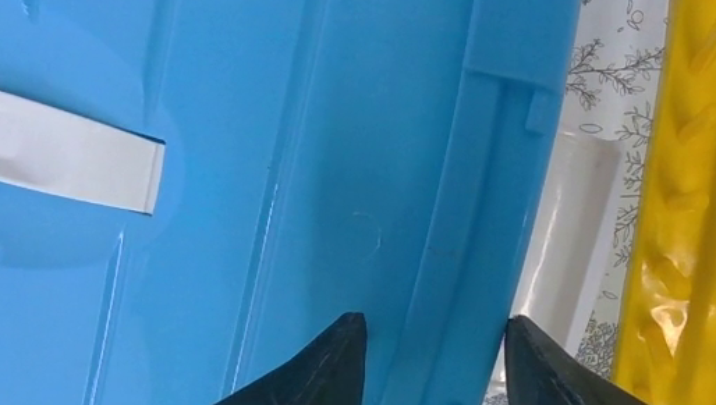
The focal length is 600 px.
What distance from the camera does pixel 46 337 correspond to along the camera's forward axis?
18.8 cm

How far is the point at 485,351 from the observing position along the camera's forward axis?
13.7 cm

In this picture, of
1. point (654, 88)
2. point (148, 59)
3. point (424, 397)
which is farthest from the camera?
point (654, 88)

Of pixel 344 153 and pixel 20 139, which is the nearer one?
pixel 344 153

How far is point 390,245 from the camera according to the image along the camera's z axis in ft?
0.498

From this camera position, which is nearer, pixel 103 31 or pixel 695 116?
pixel 103 31

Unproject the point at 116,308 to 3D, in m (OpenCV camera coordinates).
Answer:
(-0.069, 0.031, 0.181)

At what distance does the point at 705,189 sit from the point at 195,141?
226 mm

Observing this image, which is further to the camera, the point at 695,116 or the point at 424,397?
the point at 695,116

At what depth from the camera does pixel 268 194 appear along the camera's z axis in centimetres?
16.5

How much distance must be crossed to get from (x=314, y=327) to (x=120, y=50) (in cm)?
9.3

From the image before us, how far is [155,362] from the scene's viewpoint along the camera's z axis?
0.178m

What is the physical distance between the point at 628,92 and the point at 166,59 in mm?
221

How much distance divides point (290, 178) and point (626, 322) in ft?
0.670

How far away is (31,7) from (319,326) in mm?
122

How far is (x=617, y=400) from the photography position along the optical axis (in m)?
0.083

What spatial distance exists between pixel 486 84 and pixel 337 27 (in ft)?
0.140

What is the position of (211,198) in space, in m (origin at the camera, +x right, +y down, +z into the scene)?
(-0.039, -0.001, 0.172)

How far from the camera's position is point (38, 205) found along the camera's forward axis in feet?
0.622

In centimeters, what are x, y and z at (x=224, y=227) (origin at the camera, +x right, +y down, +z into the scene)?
(-3.6, 0.7, 17.1)

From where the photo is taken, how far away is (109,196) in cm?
18.0

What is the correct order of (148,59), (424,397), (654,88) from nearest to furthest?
1. (424,397)
2. (148,59)
3. (654,88)

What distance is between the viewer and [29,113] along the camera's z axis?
185 mm
